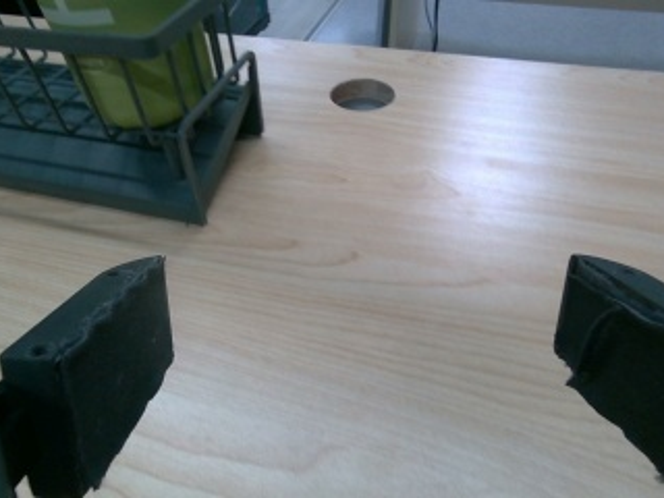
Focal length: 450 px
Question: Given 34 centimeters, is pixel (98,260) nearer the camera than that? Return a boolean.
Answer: true

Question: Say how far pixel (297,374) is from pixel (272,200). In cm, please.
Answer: 11.3

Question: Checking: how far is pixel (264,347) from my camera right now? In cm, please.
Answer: 19.9

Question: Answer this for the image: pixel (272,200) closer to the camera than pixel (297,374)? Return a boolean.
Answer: false

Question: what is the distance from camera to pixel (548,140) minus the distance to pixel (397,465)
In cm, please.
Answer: 13.3

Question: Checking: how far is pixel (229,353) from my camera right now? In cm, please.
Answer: 19.7

